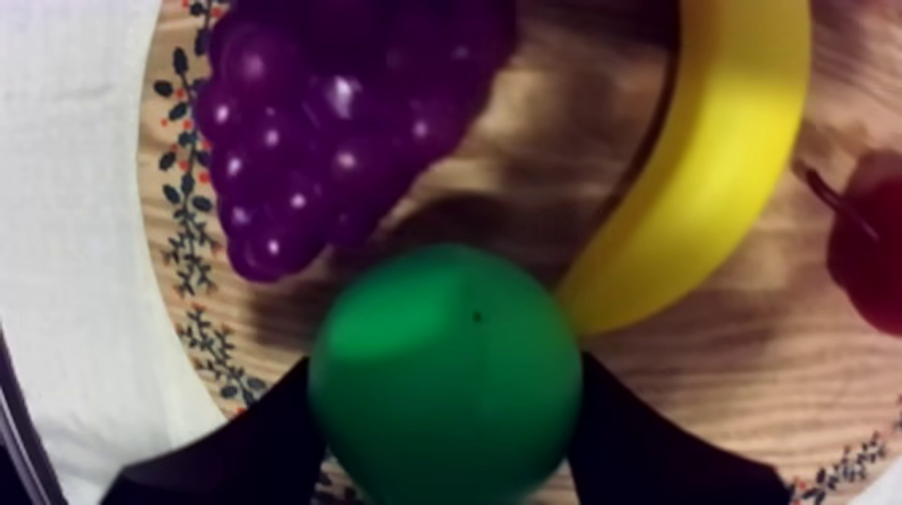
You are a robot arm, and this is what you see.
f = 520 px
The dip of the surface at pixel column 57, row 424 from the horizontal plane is 0°.
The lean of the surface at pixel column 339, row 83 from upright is 79°.
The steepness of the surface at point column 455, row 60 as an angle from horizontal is 30°.
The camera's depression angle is 71°.
